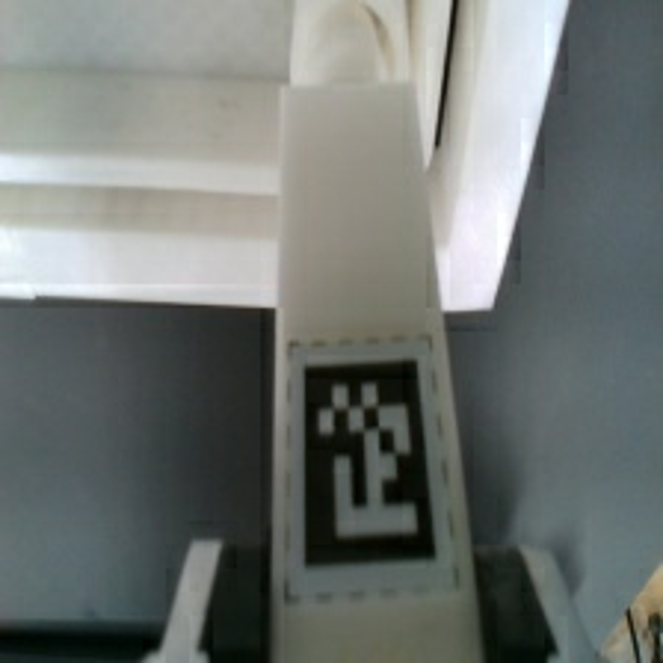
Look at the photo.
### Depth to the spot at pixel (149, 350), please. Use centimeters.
24.1 centimeters

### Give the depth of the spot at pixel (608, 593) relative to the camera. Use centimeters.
36.2 centimeters

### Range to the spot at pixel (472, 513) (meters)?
0.311 meters

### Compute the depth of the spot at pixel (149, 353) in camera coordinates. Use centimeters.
24.2 centimeters

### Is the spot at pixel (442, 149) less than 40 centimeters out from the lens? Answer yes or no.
Yes

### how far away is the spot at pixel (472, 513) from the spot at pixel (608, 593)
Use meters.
0.138 meters

